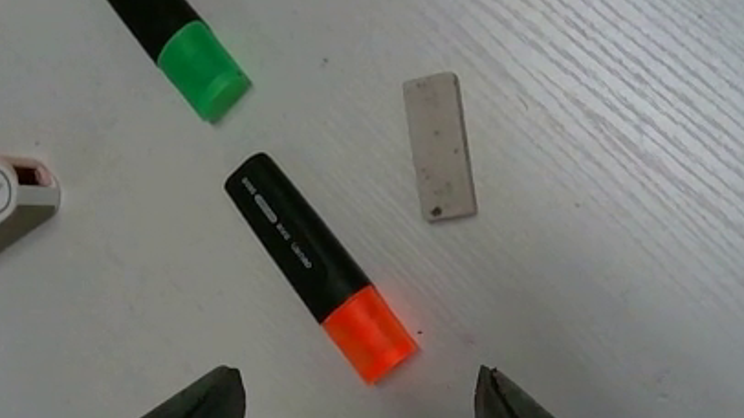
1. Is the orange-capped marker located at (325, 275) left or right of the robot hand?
left
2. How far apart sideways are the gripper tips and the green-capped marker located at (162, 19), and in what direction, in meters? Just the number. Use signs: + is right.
-0.089
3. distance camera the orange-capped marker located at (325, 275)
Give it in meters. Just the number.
0.289
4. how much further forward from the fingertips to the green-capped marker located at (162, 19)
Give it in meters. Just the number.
0.195
